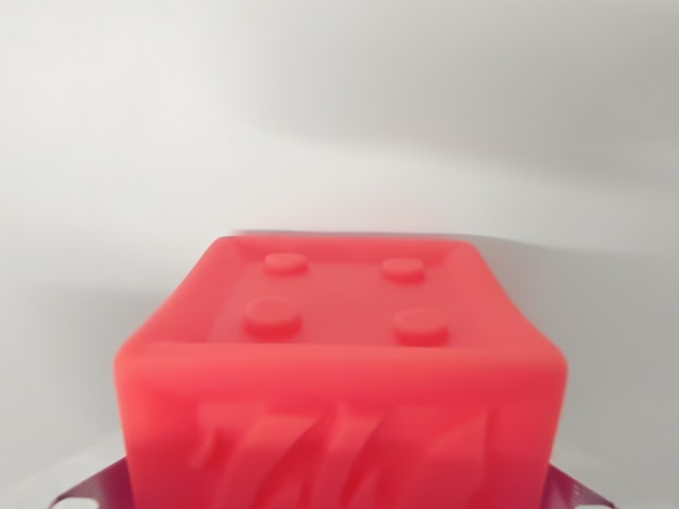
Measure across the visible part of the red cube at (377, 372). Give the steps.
True span: about 5.5 cm
Edges: (116, 372), (564, 372)
Span in pixels = 564 - 116 = 448 px
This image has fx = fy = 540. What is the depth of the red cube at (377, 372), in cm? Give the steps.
Distance from the camera = focal length * true span / span in pixels = 540 * 5.5 / 448 = 6.6 cm
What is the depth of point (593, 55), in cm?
10.7
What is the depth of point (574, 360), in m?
0.125
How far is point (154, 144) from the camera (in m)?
0.112
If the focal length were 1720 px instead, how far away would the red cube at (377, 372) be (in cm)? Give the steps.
Distance from the camera = focal length * true span / span in pixels = 1720 * 5.5 / 448 = 21.1 cm
